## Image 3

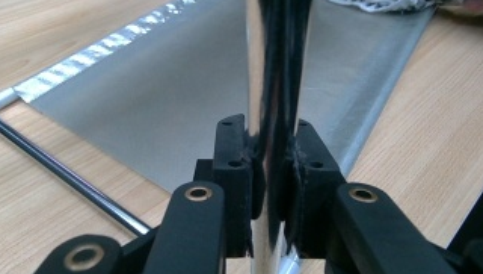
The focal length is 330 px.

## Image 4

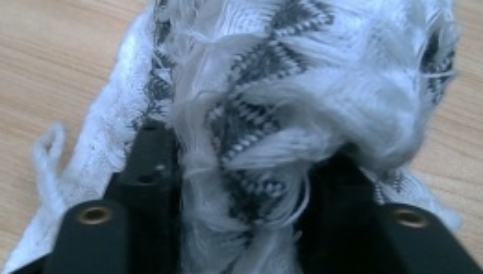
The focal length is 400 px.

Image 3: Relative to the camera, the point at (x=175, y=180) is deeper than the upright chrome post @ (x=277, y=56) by 14 cm.
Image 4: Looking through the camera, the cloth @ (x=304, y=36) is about 7 cm away.
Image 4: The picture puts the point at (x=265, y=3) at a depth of 7 cm.
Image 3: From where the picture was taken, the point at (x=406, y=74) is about 29 cm away.
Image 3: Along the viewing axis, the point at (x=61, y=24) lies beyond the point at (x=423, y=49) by 5 cm.
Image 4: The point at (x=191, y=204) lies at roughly 8 cm from the camera.
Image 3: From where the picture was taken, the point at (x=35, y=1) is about 42 cm away.
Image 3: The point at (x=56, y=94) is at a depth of 28 cm.
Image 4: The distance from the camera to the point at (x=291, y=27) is 7 cm.
